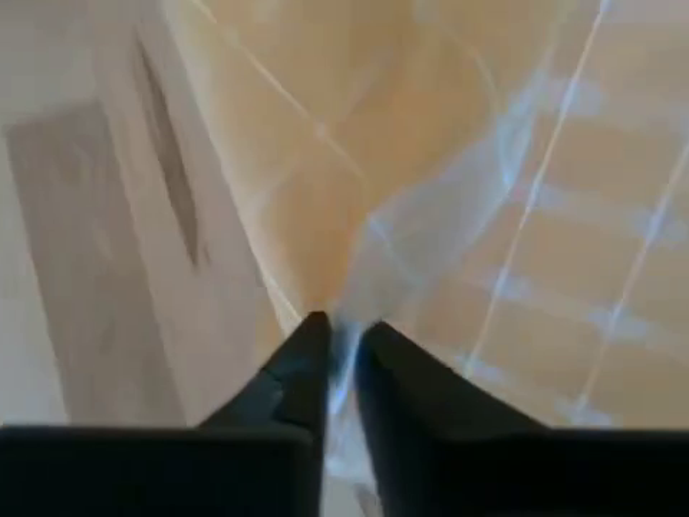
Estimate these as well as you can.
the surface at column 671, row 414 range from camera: 163 millimeters
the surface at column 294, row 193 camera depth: 178 millimeters
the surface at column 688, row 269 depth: 167 millimeters
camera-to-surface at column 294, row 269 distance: 173 millimeters
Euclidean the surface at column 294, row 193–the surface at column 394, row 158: 39 millimeters
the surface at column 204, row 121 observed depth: 177 millimeters
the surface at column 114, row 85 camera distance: 177 millimeters
